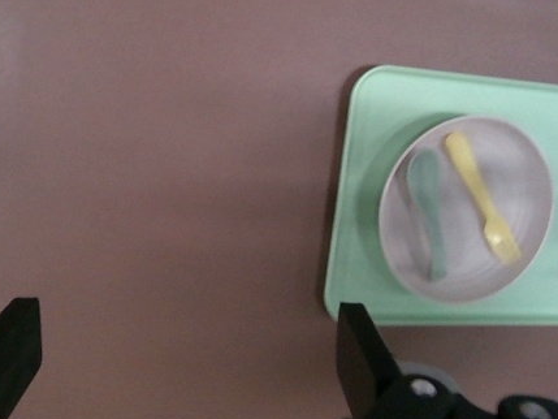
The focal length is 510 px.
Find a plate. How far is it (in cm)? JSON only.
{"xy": [510, 160], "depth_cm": 52.6}
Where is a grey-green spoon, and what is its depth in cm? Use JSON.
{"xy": [423, 167], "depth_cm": 50.5}
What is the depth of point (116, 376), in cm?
49.0
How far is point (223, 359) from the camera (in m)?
0.51
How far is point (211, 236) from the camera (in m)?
0.49
